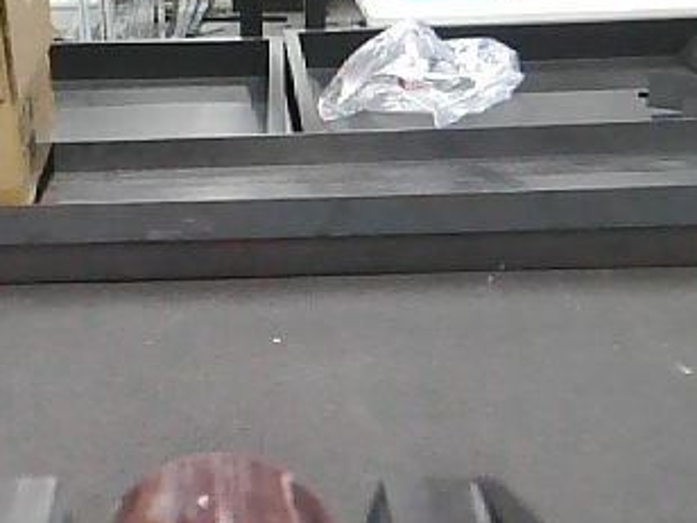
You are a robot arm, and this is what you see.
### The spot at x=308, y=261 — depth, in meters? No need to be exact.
0.97 m.

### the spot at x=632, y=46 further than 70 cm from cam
Yes.

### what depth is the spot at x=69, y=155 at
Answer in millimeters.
1088 mm.

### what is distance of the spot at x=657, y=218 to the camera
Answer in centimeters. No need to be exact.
98 cm.

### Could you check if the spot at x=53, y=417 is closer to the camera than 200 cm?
Yes.

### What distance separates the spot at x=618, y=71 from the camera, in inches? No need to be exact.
68 in.

